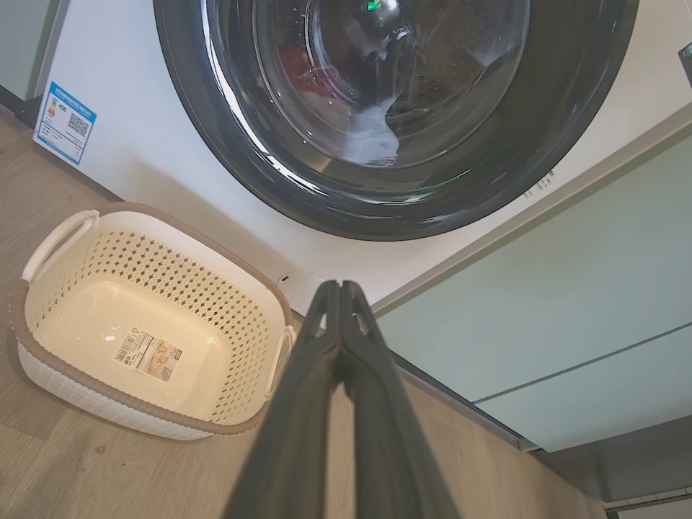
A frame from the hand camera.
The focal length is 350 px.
Prompt: How distant is the point at (370, 65) from the point at (2, 255), in inches? Round it. Leave out the unit.
Response: 21

Prompt: As seen in the photo, which lies farther from the camera: the point at (2, 255) or the point at (639, 108)?
Response: point at (2, 255)

Prompt: For this image, determine the depth of the point at (577, 478). Answer in inches. Round it. Leave out the unit.
Response: 47

Prompt: Need the closer of the point at (370, 65) and the point at (577, 76) to the camera.
Response: point at (577, 76)

